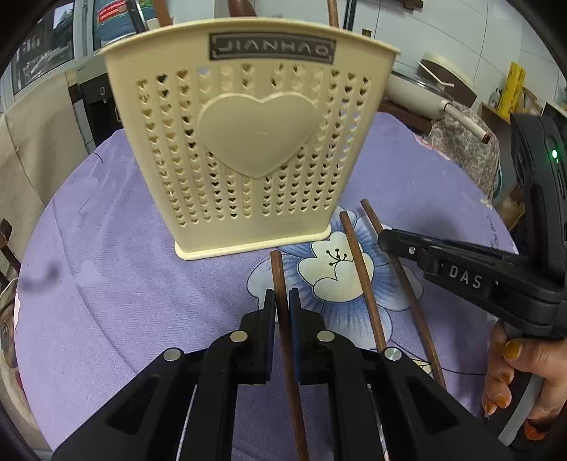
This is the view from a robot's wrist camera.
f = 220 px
Is it the desk at pixel (x=124, y=291) or the holder at pixel (x=255, y=148) that's closer to the camera?
Answer: holder
How far away does pixel (x=205, y=103) sit from the point where this was shot? Report lengths in meters.
Answer: 0.075
Along the viewing direction, how far away is pixel (x=220, y=108)? Report lengths in meters.
Answer: 0.078
Please verify whether the lens is less than 0.12m from pixel (x=433, y=175).
Answer: no
Straight-line distance, pixel (x=297, y=179) to the desk at pixel (x=124, y=291)? Report lengths in meters.
Answer: 0.154
Find the distance between pixel (x=279, y=378) and the camera. Report lengths in meters.
Answer: 0.114
